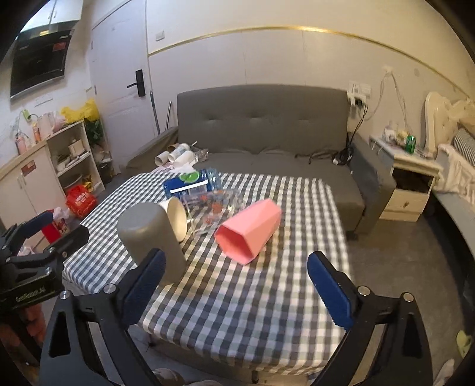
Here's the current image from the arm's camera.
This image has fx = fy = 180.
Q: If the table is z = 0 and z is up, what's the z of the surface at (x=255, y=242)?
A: 1.7 inches
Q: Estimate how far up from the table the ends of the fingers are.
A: 4.5 inches
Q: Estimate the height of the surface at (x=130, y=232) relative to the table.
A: 3.9 inches
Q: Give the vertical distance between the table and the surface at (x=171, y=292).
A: 0.0 inches
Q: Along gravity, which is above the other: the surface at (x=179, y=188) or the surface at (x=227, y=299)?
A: the surface at (x=179, y=188)
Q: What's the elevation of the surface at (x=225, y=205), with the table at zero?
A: 2.0 inches
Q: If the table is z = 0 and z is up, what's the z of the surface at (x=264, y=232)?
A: 1.6 inches
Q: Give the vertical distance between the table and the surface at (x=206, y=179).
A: 2.4 inches
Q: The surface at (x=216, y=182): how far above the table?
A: 2.1 inches
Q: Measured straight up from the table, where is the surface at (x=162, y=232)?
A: 3.3 inches
